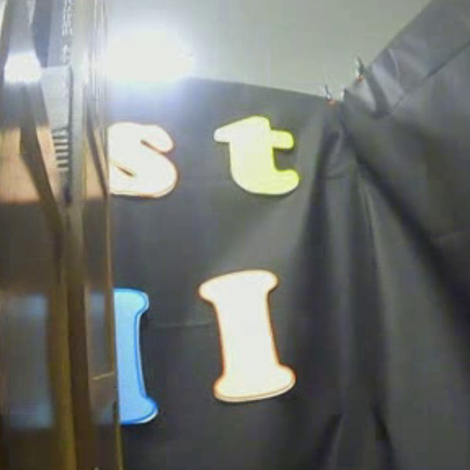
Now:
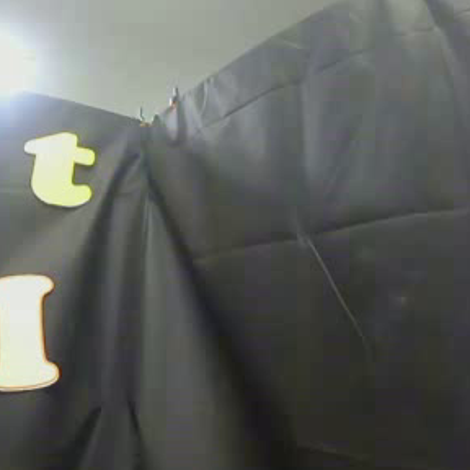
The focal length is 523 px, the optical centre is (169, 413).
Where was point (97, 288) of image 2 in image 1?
[323, 280]
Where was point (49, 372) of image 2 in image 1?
[284, 378]
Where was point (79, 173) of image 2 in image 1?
[280, 158]
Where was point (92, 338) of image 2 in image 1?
[326, 336]
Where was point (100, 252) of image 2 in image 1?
[321, 240]
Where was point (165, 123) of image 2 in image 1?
[359, 95]
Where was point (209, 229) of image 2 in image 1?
[444, 203]
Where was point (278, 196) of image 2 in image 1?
out of view
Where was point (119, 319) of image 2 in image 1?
[353, 313]
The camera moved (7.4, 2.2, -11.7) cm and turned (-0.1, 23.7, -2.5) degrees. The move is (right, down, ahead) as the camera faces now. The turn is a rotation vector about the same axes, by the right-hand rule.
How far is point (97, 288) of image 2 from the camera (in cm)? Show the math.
In image 1: (323, 280)
Lens distortion: too large to triangulate
Depth by eye ~ 135.7 cm
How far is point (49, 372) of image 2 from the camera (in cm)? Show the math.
In image 1: (284, 378)
Lens distortion: too large to triangulate
Depth by eye ~ 130.8 cm
